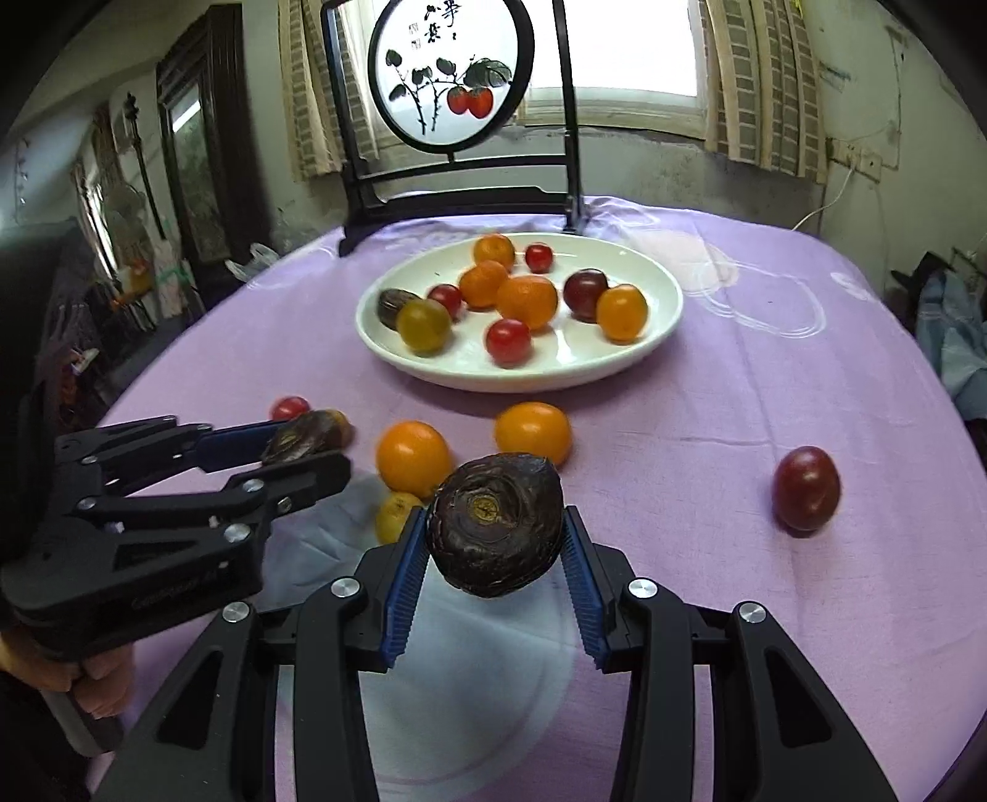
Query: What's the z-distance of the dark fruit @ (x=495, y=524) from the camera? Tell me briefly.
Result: Around 4.2 in.
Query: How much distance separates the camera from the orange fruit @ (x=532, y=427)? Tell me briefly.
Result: Roughly 7.2 in from the viewpoint.
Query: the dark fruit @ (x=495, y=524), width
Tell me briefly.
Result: 1.6 in, roughly.
